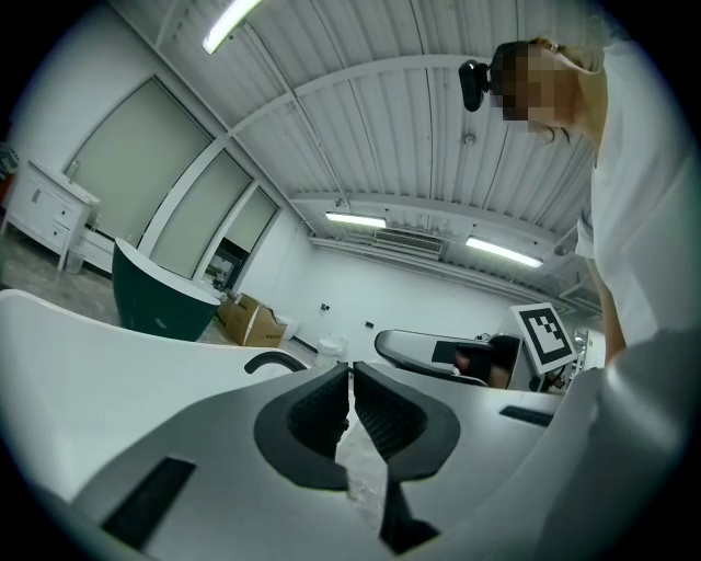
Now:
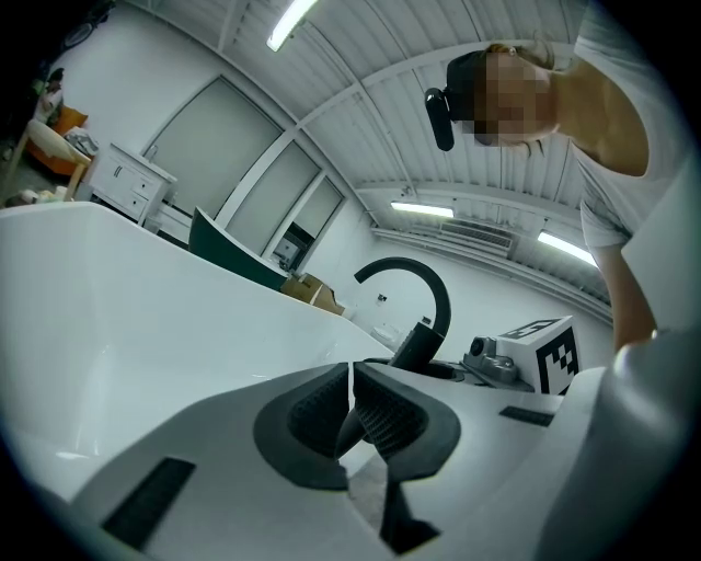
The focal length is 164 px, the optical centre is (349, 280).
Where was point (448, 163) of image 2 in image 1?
[380, 176]
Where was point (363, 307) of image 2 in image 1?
[306, 319]
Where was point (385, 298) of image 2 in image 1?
[327, 307]
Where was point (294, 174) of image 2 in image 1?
[224, 184]
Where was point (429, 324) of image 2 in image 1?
[373, 328]
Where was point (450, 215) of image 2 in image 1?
[383, 225]
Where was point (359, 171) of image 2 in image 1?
[293, 181]
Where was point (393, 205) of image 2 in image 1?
[328, 216]
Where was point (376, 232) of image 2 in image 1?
[314, 241]
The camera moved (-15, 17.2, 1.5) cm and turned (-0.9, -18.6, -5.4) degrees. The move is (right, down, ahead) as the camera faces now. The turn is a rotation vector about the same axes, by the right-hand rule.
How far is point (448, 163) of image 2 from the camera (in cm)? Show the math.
Match in image 1: (380, 176)
Lens distortion: too large to triangulate
Depth by eye ≈ 176.5 cm
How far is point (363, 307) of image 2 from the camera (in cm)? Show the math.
Match in image 1: (306, 319)
Lens distortion: small
Without the rotation = (306, 319) rotated by (0.9, 18.6, 5.4) degrees = (357, 313)
Parallax in x = 357 − 363 = -6 px, too small to triangulate
Depth by eye ≈ 403.4 cm
